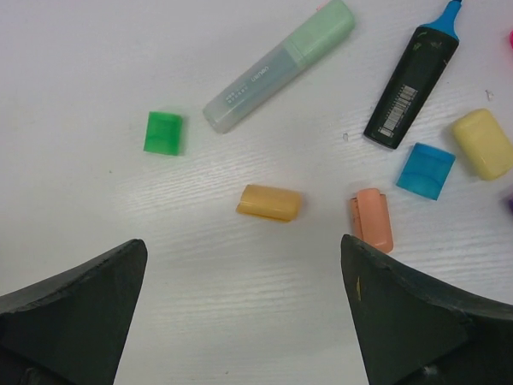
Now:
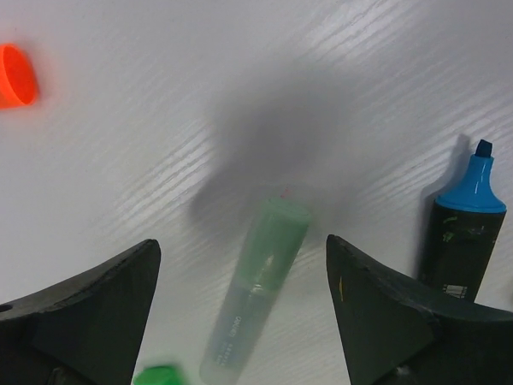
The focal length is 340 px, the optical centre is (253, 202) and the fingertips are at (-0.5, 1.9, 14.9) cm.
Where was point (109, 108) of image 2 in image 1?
out of view
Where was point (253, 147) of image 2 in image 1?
out of view
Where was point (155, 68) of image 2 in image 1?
out of view
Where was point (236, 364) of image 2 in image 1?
[241, 112]
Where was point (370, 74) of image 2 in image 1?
out of view
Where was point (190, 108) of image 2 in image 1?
out of view
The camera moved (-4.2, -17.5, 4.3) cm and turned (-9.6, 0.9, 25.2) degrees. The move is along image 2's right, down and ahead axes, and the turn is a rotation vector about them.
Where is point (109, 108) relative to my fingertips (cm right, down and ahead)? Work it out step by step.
In image 1: out of view, so can't triangulate
Depth by eye ≈ 15.7 cm
Right of the camera = (x - centre x) · depth / focal length = (109 - 253) · 15.7 / 340 = -6.6 cm
Down from the camera = (y - centre y) · depth / focal length = (108 - 202) · 15.7 / 340 = -4.3 cm
From the fingertips = (right, down, depth) - fingertips = (-6.6, -4.3, 15.7) - (-0.5, 1.9, 14.9) = (-6.1, -6.2, 0.8) cm
Would the fingertips close on that exact spot? no
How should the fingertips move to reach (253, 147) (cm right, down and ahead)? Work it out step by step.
In image 1: out of view, so can't triangulate
Depth by eye ≈ 15.4 cm
Right of the camera = (x - centre x) · depth / focal length = (253 - 253) · 15.4 / 340 = 0.0 cm
Down from the camera = (y - centre y) · depth / focal length = (147 - 202) · 15.4 / 340 = -2.5 cm
From the fingertips = (right, down, depth) - fingertips = (0.0, -2.5, 15.4) - (-0.5, 1.9, 14.9) = (0.5, -4.4, 0.5) cm
Would the fingertips close on that exact spot? no
